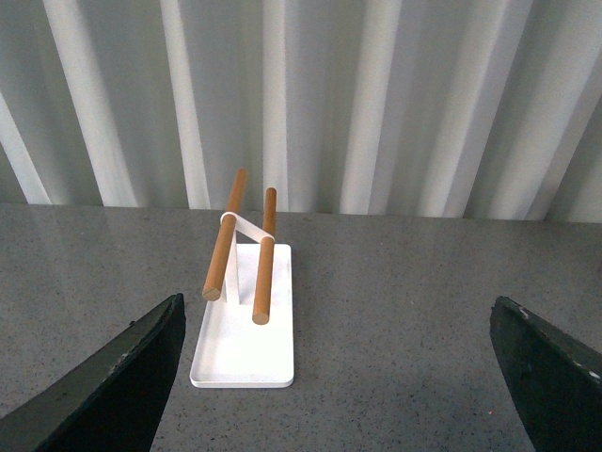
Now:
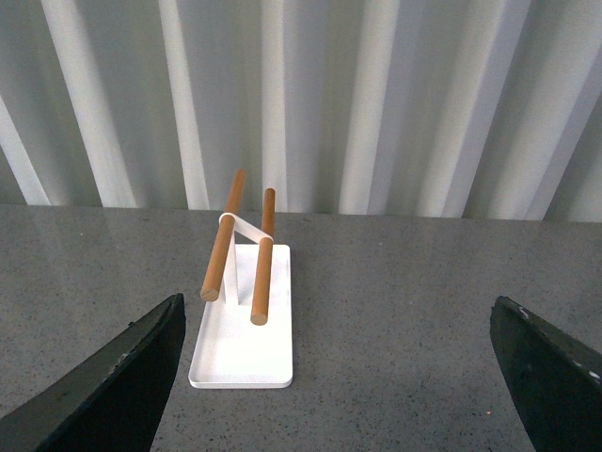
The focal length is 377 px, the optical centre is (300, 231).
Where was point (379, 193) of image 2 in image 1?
[380, 193]
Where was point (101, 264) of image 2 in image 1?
[102, 263]
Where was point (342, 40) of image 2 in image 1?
[344, 39]
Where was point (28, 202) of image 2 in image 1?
[29, 201]
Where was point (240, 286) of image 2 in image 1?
[241, 286]
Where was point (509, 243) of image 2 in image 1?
[510, 243]
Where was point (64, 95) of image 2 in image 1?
[65, 94]
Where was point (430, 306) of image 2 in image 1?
[431, 306]
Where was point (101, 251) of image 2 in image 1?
[102, 251]
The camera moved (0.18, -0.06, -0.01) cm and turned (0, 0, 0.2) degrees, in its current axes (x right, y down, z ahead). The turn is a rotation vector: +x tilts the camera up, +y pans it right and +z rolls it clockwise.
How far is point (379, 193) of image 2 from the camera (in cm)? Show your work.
Same point in image 1: (380, 193)
Lens distortion: small
Corrected for the turn = (380, 193) rotated by (0, 0, -0.2) degrees = (380, 193)
Shift in x = 380 - 379 = 1 px, too small to triangulate
Estimated depth ≈ 68.7 cm
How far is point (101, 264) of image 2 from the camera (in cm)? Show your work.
Same point in image 1: (102, 263)
Lens distortion: small
Corrected for the turn = (102, 263) rotated by (0, 0, -0.2) degrees = (102, 264)
Shift in x = 102 - 101 = 1 px, too small to triangulate
Estimated depth ≈ 54.9 cm
